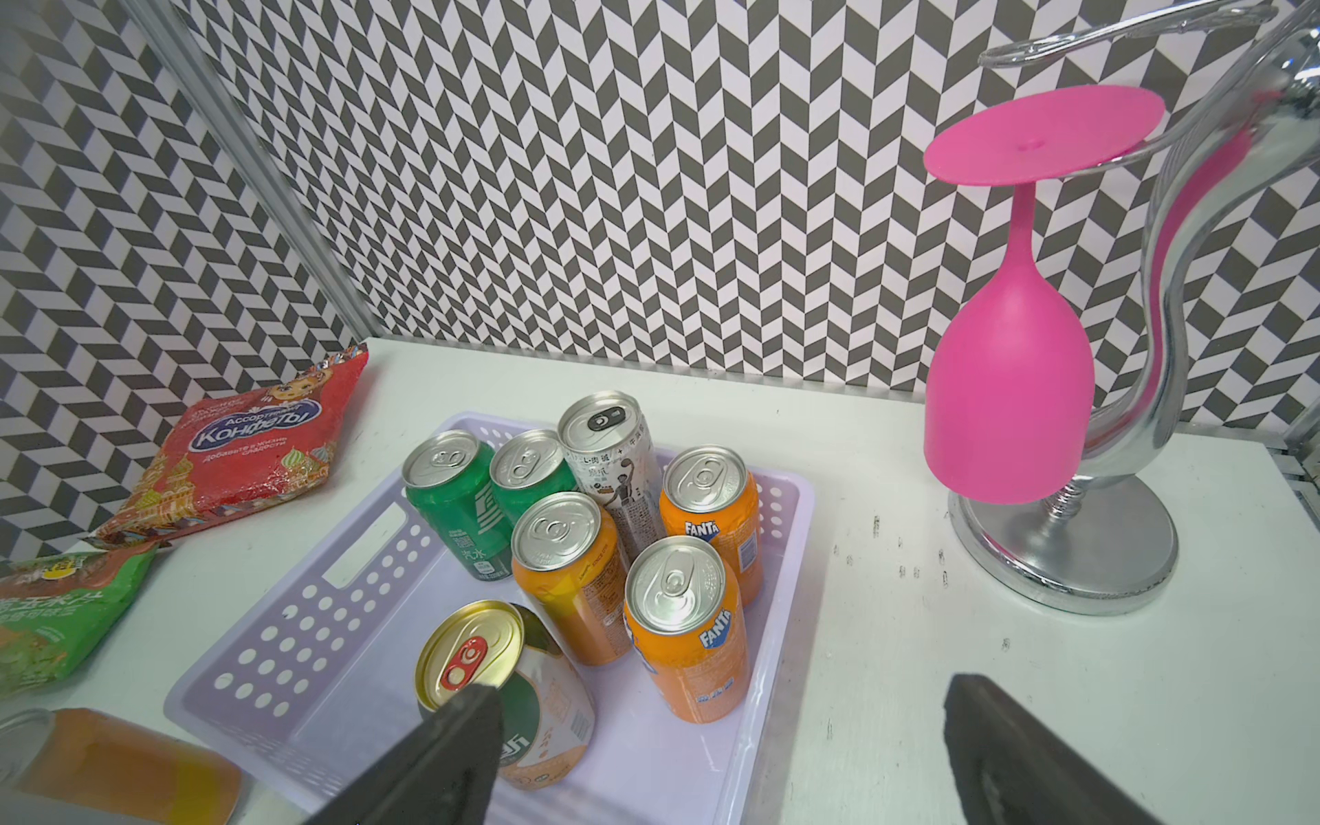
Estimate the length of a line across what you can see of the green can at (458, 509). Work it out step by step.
Physical size ~ 11.9 cm
Opposite edges: (440, 434), (475, 577)
Size in pixels = sqrt((475 - 440)**2 + (577 - 434)**2) = 147 px
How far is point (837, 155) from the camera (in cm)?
40.2
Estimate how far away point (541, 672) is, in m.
0.24
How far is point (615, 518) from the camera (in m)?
0.32
